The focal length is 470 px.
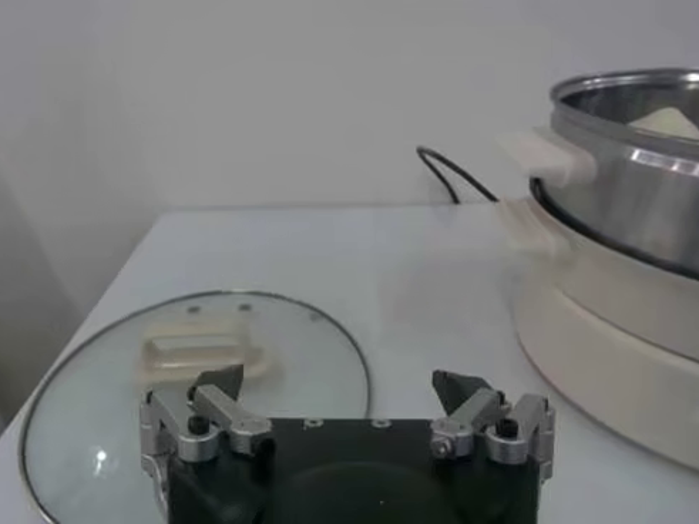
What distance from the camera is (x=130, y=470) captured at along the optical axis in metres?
0.324

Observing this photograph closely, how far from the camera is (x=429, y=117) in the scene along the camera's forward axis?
0.660 m

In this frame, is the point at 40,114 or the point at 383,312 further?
the point at 40,114

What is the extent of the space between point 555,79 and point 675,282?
1.451 feet

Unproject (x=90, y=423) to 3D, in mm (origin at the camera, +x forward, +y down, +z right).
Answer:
(358, 129, -208)

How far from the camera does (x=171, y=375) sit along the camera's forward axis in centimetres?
37.5

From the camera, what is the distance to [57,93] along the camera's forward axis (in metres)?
0.607

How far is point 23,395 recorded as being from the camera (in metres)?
0.874

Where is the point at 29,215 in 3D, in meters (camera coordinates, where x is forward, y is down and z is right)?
(0.689, -0.072, -0.500)

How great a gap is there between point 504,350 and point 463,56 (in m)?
0.392

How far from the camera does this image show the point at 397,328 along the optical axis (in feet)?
1.554

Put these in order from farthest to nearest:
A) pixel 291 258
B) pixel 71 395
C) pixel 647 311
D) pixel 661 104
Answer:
pixel 291 258
pixel 661 104
pixel 71 395
pixel 647 311

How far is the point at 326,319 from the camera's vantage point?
18.59 inches

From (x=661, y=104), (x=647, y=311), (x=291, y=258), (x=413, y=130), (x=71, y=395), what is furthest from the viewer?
(x=413, y=130)

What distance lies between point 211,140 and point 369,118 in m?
0.225

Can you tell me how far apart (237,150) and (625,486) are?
57.6cm

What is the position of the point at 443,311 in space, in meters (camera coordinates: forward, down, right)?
(0.498, 0.051, 0.097)

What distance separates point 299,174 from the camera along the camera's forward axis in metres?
0.690

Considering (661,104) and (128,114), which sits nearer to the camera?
(661,104)

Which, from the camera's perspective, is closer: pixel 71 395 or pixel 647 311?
pixel 647 311

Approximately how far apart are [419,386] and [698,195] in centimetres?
23.7

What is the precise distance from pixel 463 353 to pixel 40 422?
0.368 meters

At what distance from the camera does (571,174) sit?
1.040 ft
